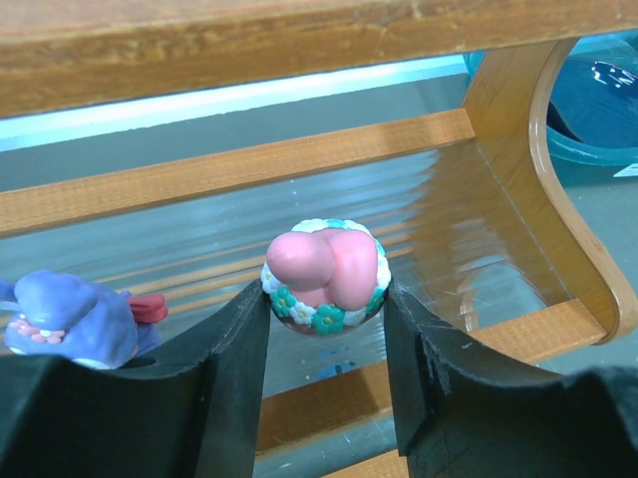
**Question:** Can you tell how far pixel (350, 325) is from the camera? Answer in a sentence.
**Answer:** Pixel (350, 325) sits about 3.9in away.

**Question:** Can you tell how far pixel (17, 241) is from the camera? Answer in a sentence.
**Answer:** Pixel (17, 241) sits about 7.0in away.

**Question:** Can you tell how far pixel (570, 457) is from the camera? Answer in a sentence.
**Answer:** Pixel (570, 457) sits about 1.1in away.

